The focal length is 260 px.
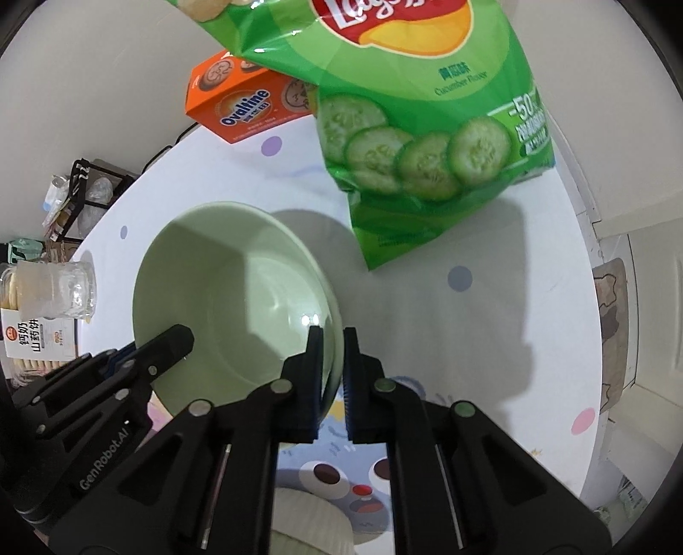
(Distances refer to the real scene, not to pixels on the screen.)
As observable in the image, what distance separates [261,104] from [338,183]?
9.0cm

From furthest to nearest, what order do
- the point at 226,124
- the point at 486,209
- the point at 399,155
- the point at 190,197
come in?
the point at 190,197 → the point at 226,124 → the point at 486,209 → the point at 399,155

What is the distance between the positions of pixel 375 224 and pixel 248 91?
0.110 m

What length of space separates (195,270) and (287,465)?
158 mm

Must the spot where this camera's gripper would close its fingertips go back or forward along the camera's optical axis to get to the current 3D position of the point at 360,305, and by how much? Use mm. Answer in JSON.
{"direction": "forward", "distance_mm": 20}

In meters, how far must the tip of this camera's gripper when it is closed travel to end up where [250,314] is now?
0.057

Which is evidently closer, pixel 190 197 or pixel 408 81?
pixel 408 81

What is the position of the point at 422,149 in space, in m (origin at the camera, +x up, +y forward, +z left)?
(0.043, 0.084, -0.033)

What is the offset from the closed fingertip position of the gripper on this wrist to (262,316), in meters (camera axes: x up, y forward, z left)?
(0.008, 0.025, 0.042)

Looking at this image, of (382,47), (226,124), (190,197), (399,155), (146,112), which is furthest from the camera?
(146,112)

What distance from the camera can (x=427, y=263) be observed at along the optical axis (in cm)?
14.0

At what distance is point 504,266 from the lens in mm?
128

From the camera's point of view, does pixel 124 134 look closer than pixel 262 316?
No

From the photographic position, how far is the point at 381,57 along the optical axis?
0.065m

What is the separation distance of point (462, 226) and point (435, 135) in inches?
2.83

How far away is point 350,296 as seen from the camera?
0.496 ft

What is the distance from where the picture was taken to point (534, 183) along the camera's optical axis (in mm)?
122

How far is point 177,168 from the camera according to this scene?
196 mm

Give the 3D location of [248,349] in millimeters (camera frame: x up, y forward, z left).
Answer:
(-52, 155, 52)

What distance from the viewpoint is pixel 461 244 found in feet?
0.444

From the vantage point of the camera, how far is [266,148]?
0.170 meters

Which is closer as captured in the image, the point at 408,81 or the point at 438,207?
the point at 408,81

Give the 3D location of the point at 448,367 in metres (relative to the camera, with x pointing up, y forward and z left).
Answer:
(-0.058, 0.134, -0.069)

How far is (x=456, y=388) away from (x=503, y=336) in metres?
0.042

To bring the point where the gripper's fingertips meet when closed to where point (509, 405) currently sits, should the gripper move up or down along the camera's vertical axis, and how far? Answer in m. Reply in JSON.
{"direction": "down", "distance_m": 0.051}

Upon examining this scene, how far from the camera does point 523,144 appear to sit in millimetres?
77

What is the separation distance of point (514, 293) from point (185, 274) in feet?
0.629
